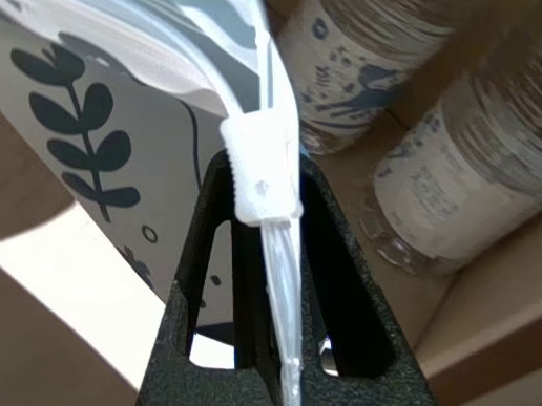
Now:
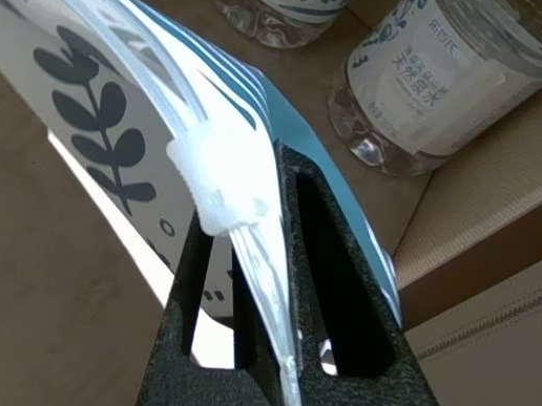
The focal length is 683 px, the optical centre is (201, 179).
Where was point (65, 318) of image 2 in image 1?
[103, 404]
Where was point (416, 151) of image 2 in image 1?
[435, 256]
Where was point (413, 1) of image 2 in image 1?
[428, 124]
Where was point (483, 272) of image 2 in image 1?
[479, 381]
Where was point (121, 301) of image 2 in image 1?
hidden
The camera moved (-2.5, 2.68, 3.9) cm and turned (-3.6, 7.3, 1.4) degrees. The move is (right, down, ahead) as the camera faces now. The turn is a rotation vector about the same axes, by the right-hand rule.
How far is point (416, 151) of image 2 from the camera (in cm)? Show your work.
In image 1: (435, 256)
Lens distortion: small
With the camera's turn undone = (435, 256) rotated by (3.6, -7.3, -1.4) degrees = (342, 206)
Shift in x = 342 − 416 = -74 px
Pixels from centre = 342 − 201 = 141 px
Depth = (focal length × move right − pixels from centre × move ahead) / shift = (683 × (-2.5) − 141 × 3.9) / (-74) = (-1707.5 − 549.9) / (-74) = -2257.4 / (-74) = 30.5 cm
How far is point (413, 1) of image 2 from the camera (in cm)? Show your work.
In image 1: (428, 124)
Lens distortion: small
With the camera's turn undone = (428, 124) rotated by (3.6, -7.3, -1.4) degrees = (334, 79)
Shift in x = 334 − 413 = -79 px
Pixels from centre = 334 − 201 = 133 px
Depth = (focal length × move right − pixels from centre × move ahead) / shift = (683 × (-2.5) − 133 × 3.9) / (-79) = (-1707.5 − 518.7) / (-79) = -2226.2 / (-79) = 28.2 cm
